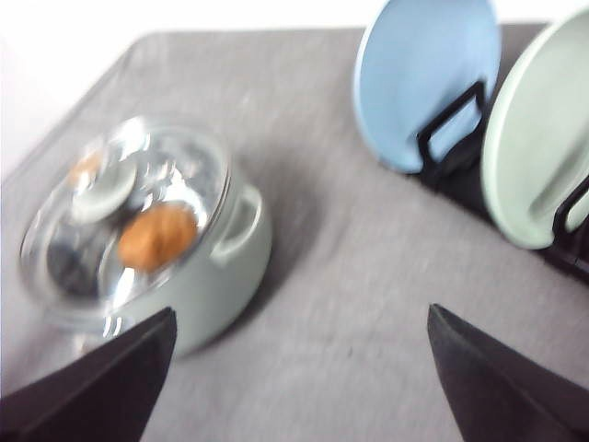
Q1. Is it the case that the point at 472,273 is closer to the camera than the point at 291,111? Write 1 for yes and 0 for no.
A1. 1

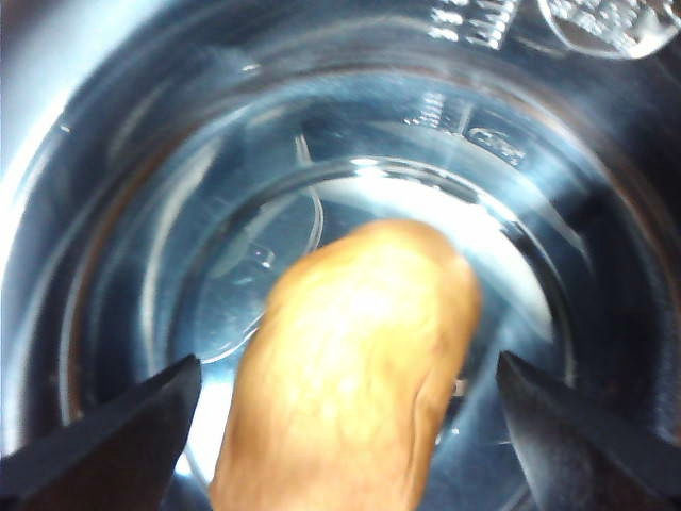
Q2. Is it the case that the point at 299,55 is closer to the camera than the point at 253,278? Write 1 for yes and 0 for no.
A2. 1

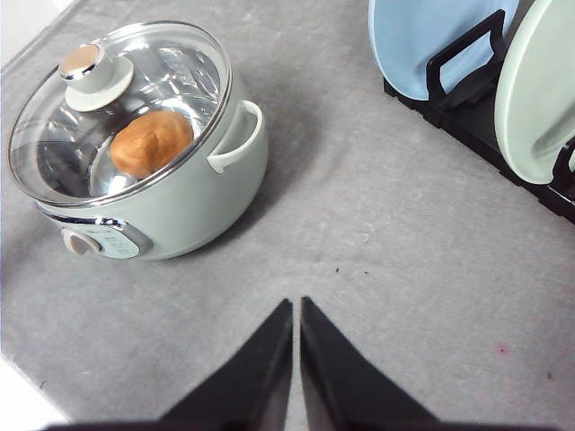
Q3. Is it the case that the point at 116,65 is closer to the camera than the point at 551,43? Write 1 for yes and 0 for no.
A3. 0

